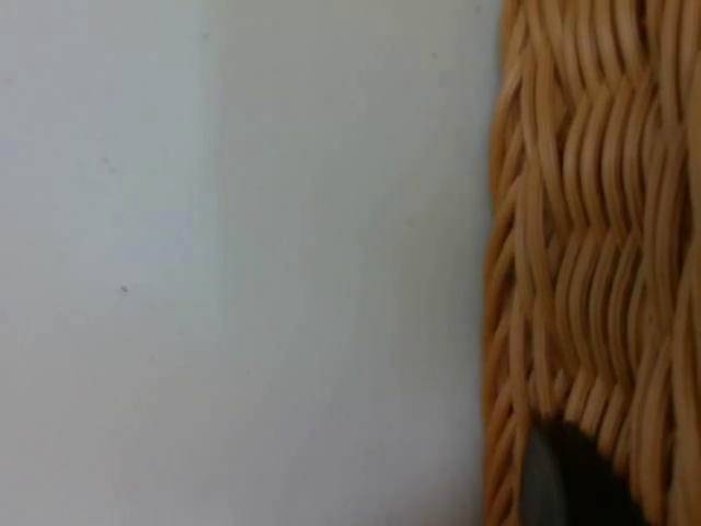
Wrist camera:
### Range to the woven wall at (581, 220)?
around 11.4 cm

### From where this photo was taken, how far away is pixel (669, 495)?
around 10.4 cm

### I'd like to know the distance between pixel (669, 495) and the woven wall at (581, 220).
around 4.5 cm

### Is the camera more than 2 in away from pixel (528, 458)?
yes

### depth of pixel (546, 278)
around 12.0 cm

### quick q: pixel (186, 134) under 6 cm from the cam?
no

